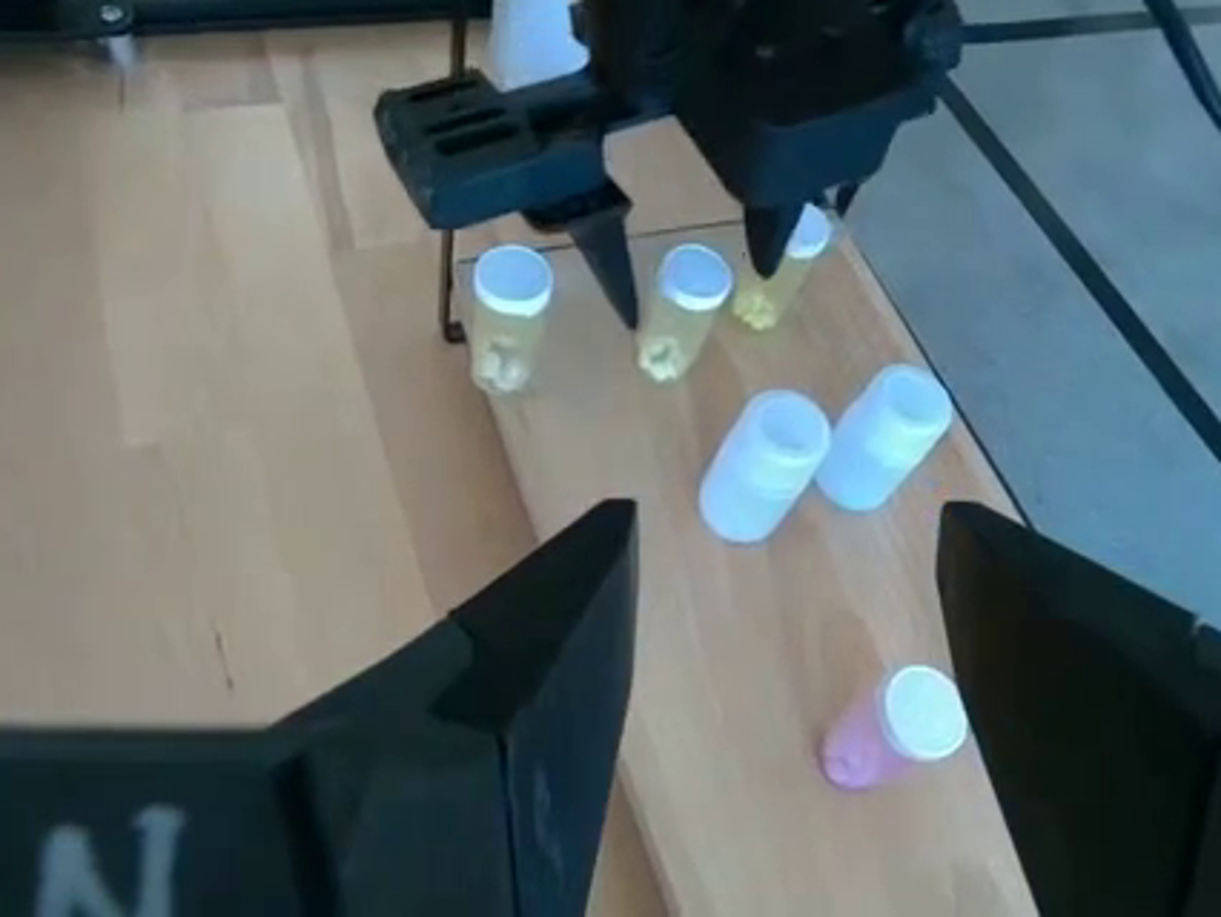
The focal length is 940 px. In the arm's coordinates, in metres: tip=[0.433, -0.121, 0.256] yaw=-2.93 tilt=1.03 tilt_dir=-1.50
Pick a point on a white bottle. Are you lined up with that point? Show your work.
White bottle: at (901, 416)
Spot straight below the gripper: (556, 910)
Error right in the image ≈ 0.099 m
Error up in the image ≈ 0.145 m
Image right, in the arm's axes = (cos(yaw), sin(yaw)) = (cos(-2.93), sin(-2.93)) = (-0.978, -0.210)
Image up, in the arm's axes = (-sin(yaw), cos(yaw)) = (0.210, -0.978)
Move = error right · image right + error up · image up = 0.099 · (-0.978, -0.210) + 0.145 · (0.210, -0.978) = (-0.066, -0.163) m
New position = tip + move = (0.433, -0.121) + (-0.066, -0.163) = (0.367, -0.284) m
Length of the move = √((-0.066)² + (-0.163)²) = 0.176 m
Lined up (within 0.02 m)? 0.176 ≥ 0.02, so no
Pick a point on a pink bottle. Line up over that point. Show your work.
Pink bottle: at (901, 732)
Spot straight below the gripper: (556, 910)
Error right in the image ≈ 0.085 m
Error up in the image ≈ 0.034 m
Image right, in the arm's axes = (cos(yaw), sin(yaw)) = (cos(-2.93), sin(-2.93)) = (-0.978, -0.210)
Image up, in the arm's axes = (-sin(yaw), cos(yaw)) = (0.210, -0.978)
Move = error right · image right + error up · image up = 0.085 · (-0.978, -0.210) + 0.034 · (0.210, -0.978) = (-0.076, -0.051) m
New position = tip + move = (0.433, -0.121) + (-0.076, -0.051) = (0.357, -0.172) m
Length of the move = √((-0.076)² + (-0.051)²) = 0.092 m
Lined up to begin with (within 0.02 m)? 0.092 ≥ 0.02, so no
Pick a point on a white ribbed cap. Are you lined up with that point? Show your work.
White ribbed cap: at (511, 276)
Spot straight below the gripper: (556, 910)
Error right in the image ≈ -0.044 m
Error up in the image ≈ 0.177 m
Image right, in the arm's axes = (cos(yaw), sin(yaw)) = (cos(-2.93), sin(-2.93)) = (-0.978, -0.210)
Image up, in the arm's axes = (-sin(yaw), cos(yaw)) = (0.210, -0.978)
Move = error right · image right + error up · image up = -0.044 · (-0.978, -0.210) + 0.177 · (0.210, -0.978) = (0.080, -0.164) m
New position = tip + move = (0.433, -0.121) + (0.080, -0.164) = (0.513, -0.285) m
Length of the move = √(0.080² + (-0.164)²) = 0.182 m
Lined up (within 0.02 m)? 0.182 ≥ 0.02, so no
